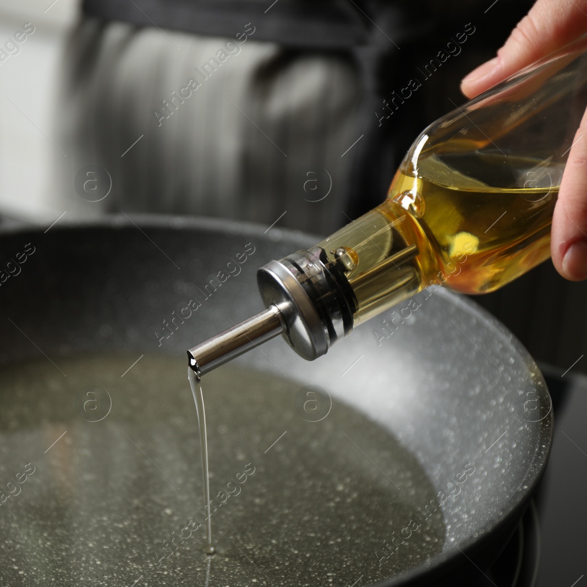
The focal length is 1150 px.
The z-distance from the camera to point column 511, row 309 is 65.4 cm.
From the viewpoint of this photo, point column 412, row 119 is 58.9 cm away.
Measured in 3D, the distance from the metal pour spout at column 285, row 312 to point column 412, row 119 is 24.0 cm.
The metal pour spout at column 285, row 312 has a depth from the camera of 38.4 cm.
Point column 311, row 9 sits 60.0 cm from the camera.
Measured from the camera, point column 491, row 265 is 41.4 cm away.
